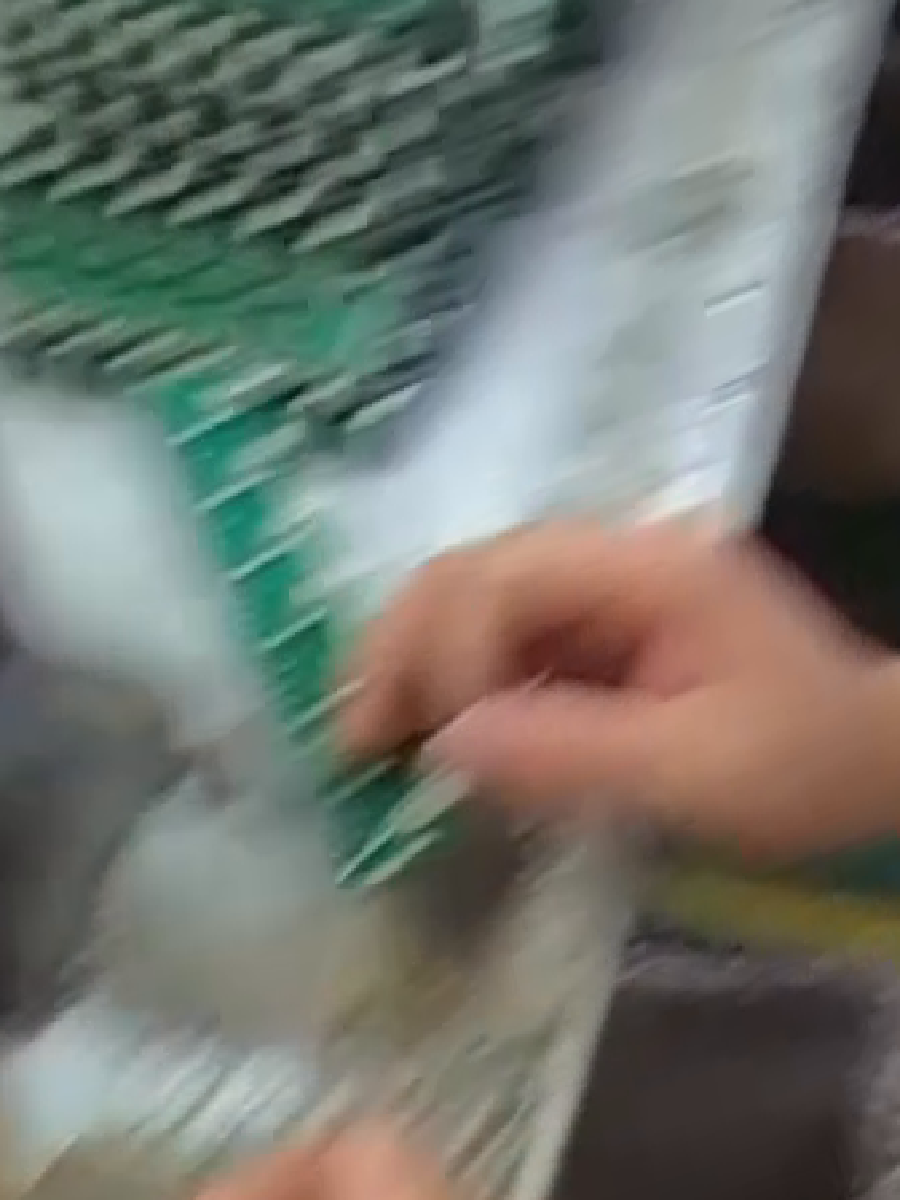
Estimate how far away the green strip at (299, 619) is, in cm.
35.5
